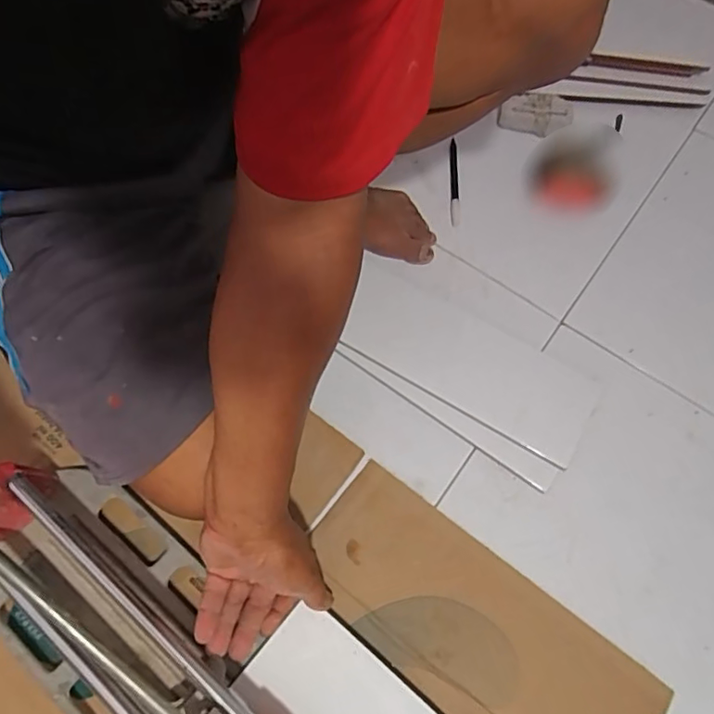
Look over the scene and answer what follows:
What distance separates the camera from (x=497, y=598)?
19.94 inches

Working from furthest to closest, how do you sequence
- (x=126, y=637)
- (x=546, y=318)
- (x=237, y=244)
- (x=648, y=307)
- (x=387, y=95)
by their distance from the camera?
(x=648, y=307)
(x=546, y=318)
(x=126, y=637)
(x=237, y=244)
(x=387, y=95)

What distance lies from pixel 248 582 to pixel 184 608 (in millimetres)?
70

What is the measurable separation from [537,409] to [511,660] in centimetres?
24.1

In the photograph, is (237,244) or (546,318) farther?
(546,318)

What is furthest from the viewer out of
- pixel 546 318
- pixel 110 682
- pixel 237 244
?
pixel 546 318

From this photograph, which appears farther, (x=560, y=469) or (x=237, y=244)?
(x=560, y=469)

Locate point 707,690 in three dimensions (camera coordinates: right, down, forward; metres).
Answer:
(0.310, 0.294, 0.484)

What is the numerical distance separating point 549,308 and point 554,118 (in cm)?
30.0

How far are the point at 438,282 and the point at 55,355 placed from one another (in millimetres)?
423

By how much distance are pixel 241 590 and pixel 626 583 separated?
0.357 m

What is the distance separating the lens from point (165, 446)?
1.389 feet

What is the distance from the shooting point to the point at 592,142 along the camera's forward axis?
0.753 meters

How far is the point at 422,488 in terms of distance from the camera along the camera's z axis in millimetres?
552

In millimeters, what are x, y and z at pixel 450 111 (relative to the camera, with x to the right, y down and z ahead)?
(78, -204, 457)

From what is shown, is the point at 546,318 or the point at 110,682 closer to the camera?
the point at 110,682

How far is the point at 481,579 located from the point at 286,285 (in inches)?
13.45

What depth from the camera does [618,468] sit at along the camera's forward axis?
1.820 ft

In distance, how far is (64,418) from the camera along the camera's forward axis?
0.432 meters

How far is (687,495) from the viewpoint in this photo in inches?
21.66

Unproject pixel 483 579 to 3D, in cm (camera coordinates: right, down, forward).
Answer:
(11.9, 20.8, 51.4)

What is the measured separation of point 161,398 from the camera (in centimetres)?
42.3

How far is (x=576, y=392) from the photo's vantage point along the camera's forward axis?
1.932 feet
